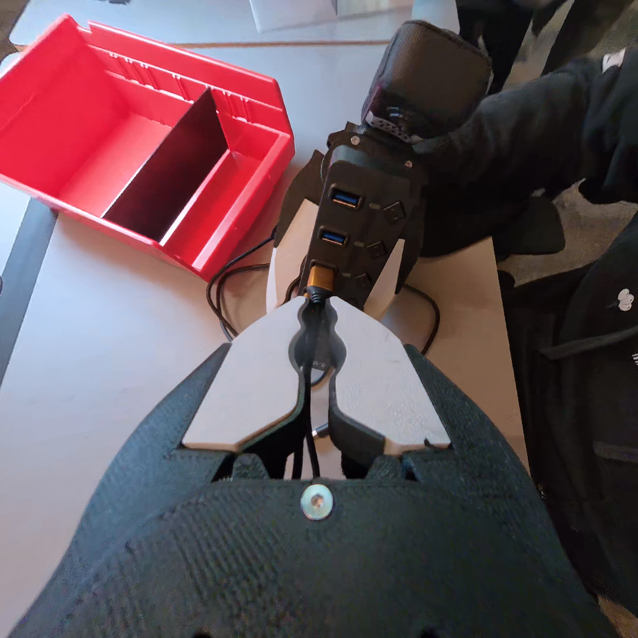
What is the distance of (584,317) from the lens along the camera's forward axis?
25.3 centimetres

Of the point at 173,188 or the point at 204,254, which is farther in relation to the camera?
the point at 173,188

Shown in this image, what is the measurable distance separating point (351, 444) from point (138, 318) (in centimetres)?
33.1

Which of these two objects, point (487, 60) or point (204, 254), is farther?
point (204, 254)

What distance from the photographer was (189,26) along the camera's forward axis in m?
0.457

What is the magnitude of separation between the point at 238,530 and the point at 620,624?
4.052ft

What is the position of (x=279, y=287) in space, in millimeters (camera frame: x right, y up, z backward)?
(-29, 22, -193)

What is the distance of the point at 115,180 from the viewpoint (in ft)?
1.218

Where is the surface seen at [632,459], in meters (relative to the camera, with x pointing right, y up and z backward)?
(0.239, -0.107, -0.204)

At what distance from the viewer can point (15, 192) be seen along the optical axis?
373 millimetres

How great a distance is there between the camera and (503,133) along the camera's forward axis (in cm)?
25.8

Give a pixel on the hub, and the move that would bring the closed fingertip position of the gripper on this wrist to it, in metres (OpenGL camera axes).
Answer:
(366,224), offset (0.026, 0.043, -0.002)

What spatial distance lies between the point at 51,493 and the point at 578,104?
0.648m

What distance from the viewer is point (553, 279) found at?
1.103 ft

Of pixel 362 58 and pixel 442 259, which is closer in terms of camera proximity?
pixel 442 259

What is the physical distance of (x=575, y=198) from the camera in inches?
46.76

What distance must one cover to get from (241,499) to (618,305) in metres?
0.332

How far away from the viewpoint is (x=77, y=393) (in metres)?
0.292
